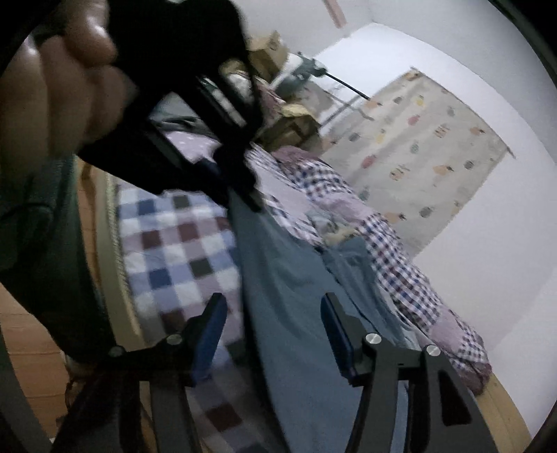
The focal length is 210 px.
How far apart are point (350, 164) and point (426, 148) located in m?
0.657

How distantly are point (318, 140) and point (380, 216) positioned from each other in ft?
3.112

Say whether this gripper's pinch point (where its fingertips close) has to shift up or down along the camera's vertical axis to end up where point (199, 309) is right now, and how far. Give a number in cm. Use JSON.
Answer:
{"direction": "down", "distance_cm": 2.8}

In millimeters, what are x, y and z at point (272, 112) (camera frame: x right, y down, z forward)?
(-18, -873, 1261)

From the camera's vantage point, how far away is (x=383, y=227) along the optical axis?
1.019 m

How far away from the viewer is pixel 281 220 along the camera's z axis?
411 mm

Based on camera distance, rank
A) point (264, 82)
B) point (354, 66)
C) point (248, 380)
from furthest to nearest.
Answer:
point (354, 66) → point (264, 82) → point (248, 380)

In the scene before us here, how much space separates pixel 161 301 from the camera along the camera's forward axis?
0.587 ft

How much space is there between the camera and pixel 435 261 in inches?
46.47

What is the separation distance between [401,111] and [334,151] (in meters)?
0.735

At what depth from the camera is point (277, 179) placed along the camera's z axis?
812mm

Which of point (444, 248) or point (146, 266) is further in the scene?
point (444, 248)

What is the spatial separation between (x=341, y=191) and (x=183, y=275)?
107.3cm

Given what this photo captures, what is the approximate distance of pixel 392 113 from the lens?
1355mm

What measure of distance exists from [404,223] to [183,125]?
1.463 meters

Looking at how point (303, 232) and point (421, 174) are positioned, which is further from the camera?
point (421, 174)

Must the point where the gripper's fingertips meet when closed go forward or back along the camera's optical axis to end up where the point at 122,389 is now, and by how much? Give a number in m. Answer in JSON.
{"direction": "back", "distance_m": 0.082}

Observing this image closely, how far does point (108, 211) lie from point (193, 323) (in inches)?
8.80

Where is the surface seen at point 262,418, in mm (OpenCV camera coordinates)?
(-11, 156, 142)

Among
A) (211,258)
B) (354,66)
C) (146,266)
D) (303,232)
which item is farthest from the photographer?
(354,66)

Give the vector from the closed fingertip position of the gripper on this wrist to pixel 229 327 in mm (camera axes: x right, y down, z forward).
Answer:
(-44, 44, 60)

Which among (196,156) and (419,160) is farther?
(419,160)

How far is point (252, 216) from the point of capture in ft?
0.516

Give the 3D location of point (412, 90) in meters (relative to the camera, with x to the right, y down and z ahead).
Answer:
(1.225, -1.354, 1.248)

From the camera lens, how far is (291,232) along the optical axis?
0.407 metres

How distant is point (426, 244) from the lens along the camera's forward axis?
4.025ft

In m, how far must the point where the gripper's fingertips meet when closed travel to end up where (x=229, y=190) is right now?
0.078
